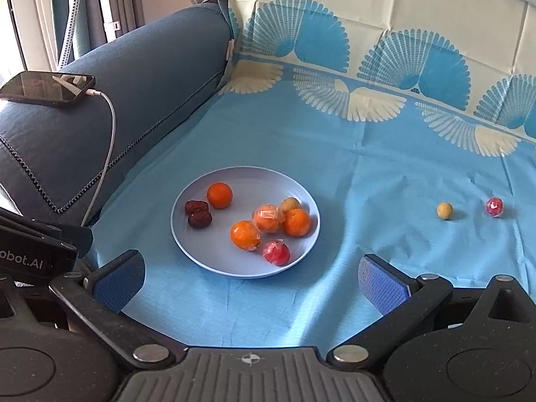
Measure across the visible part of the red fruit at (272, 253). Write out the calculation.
Actual size ≈ 3.3 cm
Endpoints: (262, 253), (290, 253)
Size in the image = 290 - 262 = 28 px
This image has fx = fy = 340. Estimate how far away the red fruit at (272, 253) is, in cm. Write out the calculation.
Depth = focal length * actual size / size in the image = 340 * 3.3 / 28 = 40.1 cm
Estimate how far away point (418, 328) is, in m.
0.067
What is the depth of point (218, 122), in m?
0.642
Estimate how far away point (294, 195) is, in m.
0.484
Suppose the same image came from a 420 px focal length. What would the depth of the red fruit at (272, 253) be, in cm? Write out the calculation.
Depth = focal length * actual size / size in the image = 420 * 3.3 / 28 = 49.5 cm
